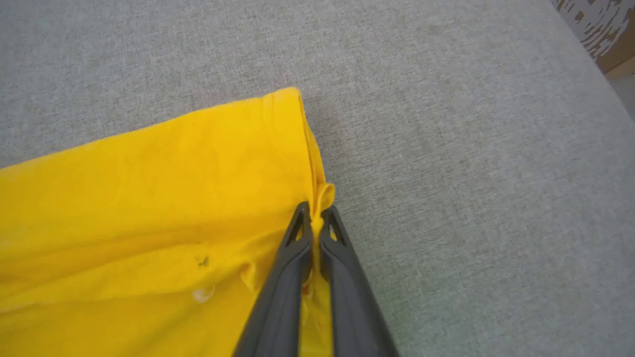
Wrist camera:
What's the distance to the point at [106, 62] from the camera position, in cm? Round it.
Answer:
15
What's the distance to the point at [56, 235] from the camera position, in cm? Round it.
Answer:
11
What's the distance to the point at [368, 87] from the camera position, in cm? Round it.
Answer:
14
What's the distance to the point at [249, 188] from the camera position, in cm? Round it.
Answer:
12
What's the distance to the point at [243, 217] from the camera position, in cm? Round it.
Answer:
11
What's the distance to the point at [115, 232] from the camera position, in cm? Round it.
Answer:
11
